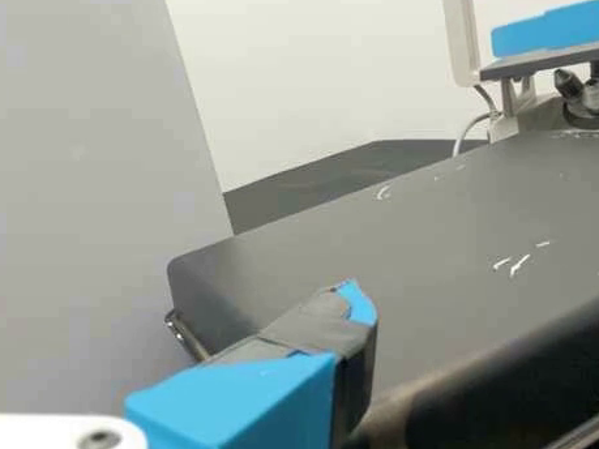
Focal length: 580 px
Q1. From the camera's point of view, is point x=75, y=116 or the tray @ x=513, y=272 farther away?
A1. Point x=75, y=116

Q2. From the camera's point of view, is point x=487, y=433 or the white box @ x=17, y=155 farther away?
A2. The white box @ x=17, y=155

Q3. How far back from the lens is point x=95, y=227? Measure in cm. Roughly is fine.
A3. 42 cm

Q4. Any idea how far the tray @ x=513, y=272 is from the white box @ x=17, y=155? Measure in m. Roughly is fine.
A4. 0.32 m

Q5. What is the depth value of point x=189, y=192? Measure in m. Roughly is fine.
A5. 0.46 m

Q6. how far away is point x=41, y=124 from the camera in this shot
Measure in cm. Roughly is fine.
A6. 40 cm

